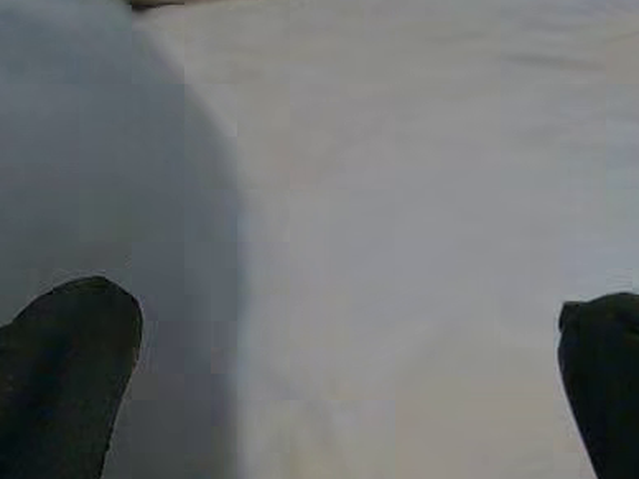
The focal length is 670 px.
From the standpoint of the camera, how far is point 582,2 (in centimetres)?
88.1

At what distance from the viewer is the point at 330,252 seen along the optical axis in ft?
1.553

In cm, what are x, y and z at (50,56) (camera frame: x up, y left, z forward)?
(8.4, 12.4, 30.6)

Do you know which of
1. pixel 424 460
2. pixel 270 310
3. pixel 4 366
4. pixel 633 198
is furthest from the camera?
pixel 633 198

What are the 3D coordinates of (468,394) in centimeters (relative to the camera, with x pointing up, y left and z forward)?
(-8.2, -7.8, 35.3)

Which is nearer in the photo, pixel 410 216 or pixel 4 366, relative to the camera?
pixel 4 366

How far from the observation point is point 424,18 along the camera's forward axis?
0.904 metres

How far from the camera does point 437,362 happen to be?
375mm

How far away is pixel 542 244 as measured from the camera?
18.18 inches

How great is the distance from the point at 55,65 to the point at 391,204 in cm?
28.5

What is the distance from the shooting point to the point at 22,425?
0.064 metres

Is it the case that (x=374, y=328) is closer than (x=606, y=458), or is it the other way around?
(x=606, y=458)

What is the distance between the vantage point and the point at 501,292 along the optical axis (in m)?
0.422

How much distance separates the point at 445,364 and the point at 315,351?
0.244 feet

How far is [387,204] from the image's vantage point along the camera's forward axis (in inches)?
20.59

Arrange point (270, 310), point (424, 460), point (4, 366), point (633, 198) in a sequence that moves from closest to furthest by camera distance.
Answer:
point (4, 366) → point (424, 460) → point (270, 310) → point (633, 198)

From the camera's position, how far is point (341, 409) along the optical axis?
13.83 inches

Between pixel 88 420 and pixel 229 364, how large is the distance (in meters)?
0.308

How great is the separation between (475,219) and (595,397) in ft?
1.355

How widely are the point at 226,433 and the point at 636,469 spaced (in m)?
0.285

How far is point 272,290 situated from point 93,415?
359mm

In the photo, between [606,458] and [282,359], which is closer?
[606,458]

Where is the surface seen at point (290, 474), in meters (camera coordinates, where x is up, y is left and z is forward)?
(-0.114, 0.014, 0.320)
